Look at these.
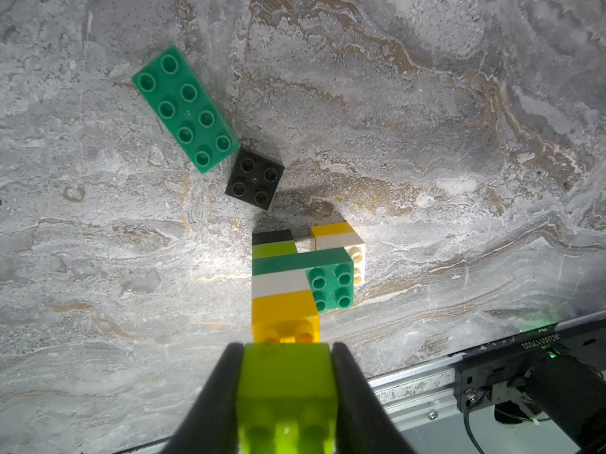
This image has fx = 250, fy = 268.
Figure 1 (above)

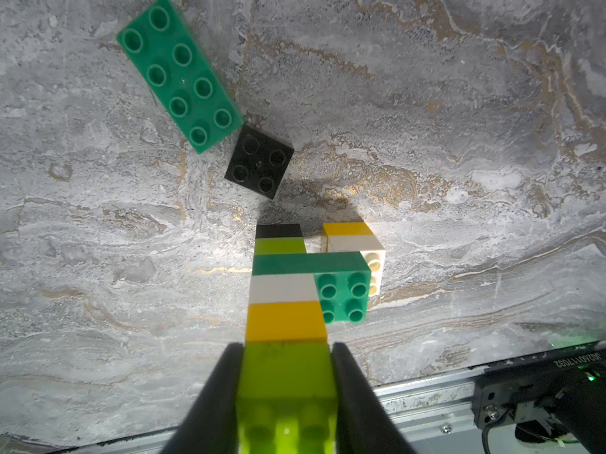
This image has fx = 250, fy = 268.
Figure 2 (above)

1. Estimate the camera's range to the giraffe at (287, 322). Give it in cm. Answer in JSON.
{"answer_cm": 10.2}
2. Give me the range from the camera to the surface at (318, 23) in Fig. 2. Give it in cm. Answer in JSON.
{"answer_cm": 13.6}
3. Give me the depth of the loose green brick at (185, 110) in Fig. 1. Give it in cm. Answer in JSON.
{"answer_cm": 14.8}
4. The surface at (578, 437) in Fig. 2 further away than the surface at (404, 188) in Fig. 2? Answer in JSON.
{"answer": true}
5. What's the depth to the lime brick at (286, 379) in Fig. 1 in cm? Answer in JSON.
{"answer_cm": 8.1}
